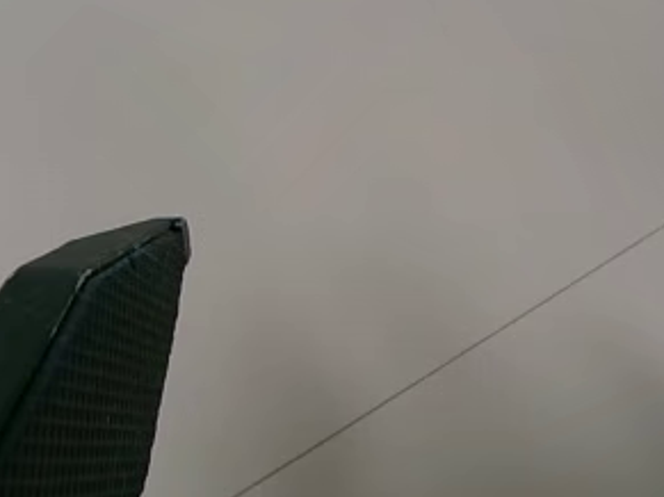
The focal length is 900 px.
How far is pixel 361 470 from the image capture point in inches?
7.48

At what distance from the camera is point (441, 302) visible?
22.9cm

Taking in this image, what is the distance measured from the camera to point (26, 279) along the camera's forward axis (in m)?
0.078

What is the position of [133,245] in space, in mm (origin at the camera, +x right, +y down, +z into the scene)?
(-19, 0, 88)

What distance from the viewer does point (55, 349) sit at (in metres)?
0.069

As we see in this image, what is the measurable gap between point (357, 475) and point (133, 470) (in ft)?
0.356

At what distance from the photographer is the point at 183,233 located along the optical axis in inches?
4.04

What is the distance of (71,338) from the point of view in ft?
0.235

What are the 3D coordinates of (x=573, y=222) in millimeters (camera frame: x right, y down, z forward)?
(67, -7, 246)

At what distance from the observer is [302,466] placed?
19.2 cm

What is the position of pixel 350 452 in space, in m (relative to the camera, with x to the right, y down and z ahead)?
(0.004, 0.043, 0.195)

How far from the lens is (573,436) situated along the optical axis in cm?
18.7

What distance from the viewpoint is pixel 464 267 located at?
0.778 ft

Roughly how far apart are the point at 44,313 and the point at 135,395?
0.66 inches
